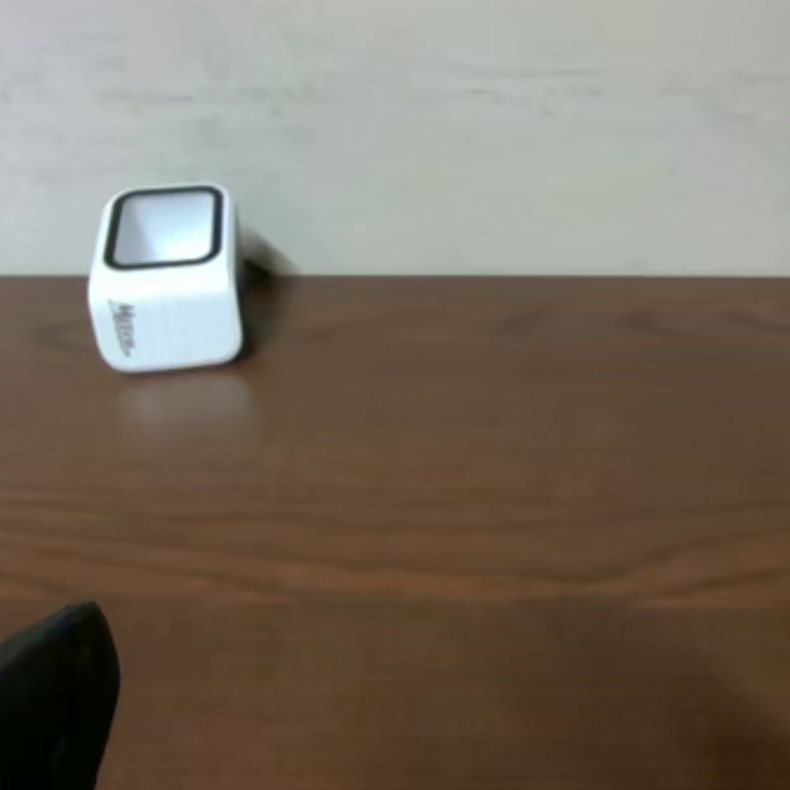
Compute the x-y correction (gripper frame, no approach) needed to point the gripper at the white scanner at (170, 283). The gripper should go 19 cm to the left and 6 cm down.
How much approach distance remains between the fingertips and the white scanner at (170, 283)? 36 cm forward.
